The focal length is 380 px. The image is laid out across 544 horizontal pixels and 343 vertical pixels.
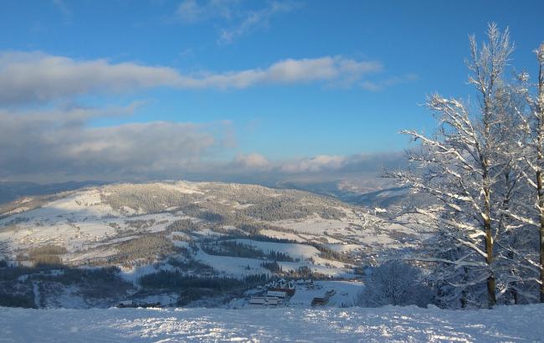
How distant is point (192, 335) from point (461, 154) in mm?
11758

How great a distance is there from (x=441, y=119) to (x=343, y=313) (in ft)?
26.6

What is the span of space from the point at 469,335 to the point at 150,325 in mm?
9794

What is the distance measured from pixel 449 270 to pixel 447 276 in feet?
0.98

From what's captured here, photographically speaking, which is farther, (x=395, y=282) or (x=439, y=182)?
(x=395, y=282)

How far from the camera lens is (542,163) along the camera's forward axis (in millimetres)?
14086

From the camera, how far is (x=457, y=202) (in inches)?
696

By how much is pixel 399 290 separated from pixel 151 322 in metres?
32.6

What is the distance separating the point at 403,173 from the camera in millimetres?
14609

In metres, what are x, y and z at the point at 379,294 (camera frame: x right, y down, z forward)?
(11.77, 13.42, 41.84)

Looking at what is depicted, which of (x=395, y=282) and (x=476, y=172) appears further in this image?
(x=395, y=282)

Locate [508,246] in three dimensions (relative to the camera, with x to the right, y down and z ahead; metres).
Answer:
(9.94, 3.15, 16.08)

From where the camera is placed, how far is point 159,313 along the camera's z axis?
15078 millimetres

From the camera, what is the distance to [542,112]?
13.9 metres

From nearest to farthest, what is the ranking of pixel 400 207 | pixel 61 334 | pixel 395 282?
pixel 61 334 → pixel 400 207 → pixel 395 282

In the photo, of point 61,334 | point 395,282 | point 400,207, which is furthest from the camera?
point 395,282

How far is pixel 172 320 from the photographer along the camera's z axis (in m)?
13.2

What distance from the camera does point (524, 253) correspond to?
16016mm

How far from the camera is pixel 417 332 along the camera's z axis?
10.8 meters

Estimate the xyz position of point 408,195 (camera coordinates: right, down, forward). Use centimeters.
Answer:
(523, 92, 1471)

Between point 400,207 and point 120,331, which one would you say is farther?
point 400,207

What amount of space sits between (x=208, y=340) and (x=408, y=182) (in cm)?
892

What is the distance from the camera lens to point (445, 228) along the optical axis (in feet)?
46.5
